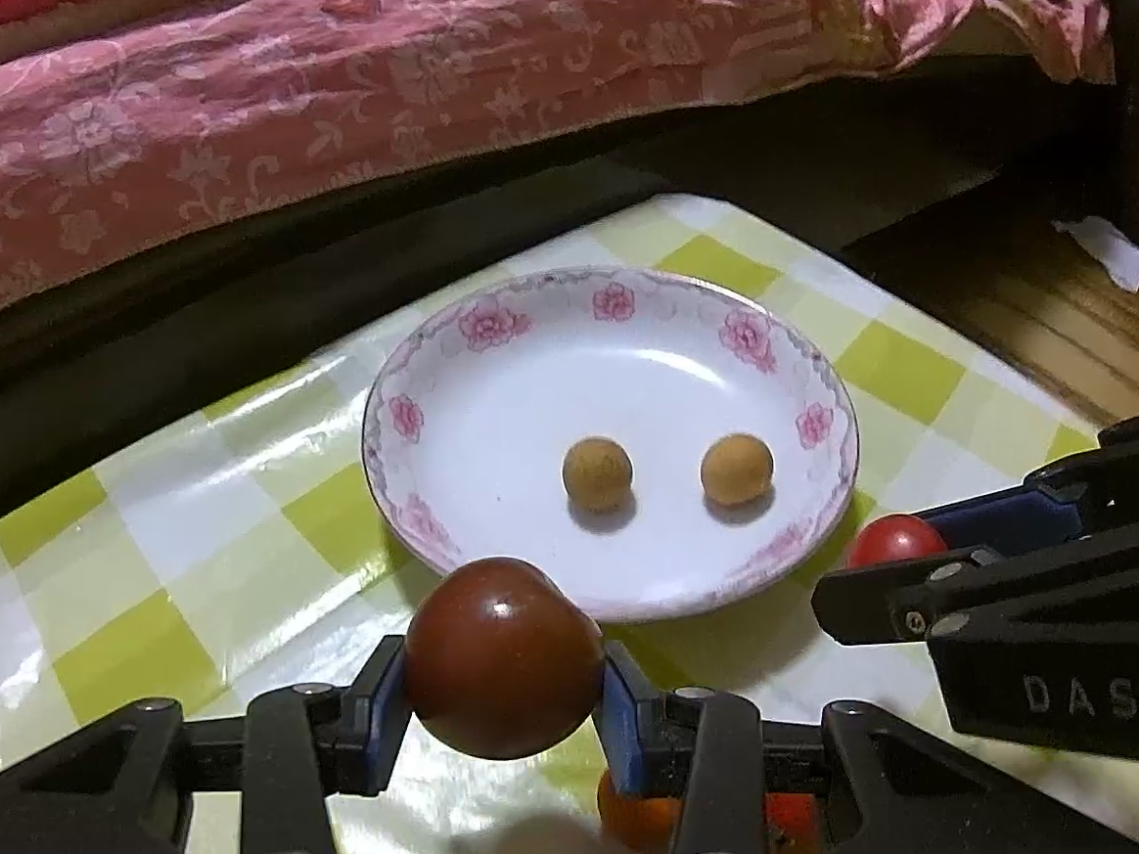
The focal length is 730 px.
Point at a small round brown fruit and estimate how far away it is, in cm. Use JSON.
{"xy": [504, 664], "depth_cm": 12.8}
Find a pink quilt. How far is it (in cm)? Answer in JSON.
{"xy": [406, 7], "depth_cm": 29.6}
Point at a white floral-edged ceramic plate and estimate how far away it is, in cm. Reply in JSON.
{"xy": [661, 365], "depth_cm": 30.5}
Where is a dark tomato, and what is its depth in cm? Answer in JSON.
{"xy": [895, 537], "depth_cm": 15.4}
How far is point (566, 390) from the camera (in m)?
0.301
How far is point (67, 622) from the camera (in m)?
0.239
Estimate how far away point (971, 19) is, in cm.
49.6
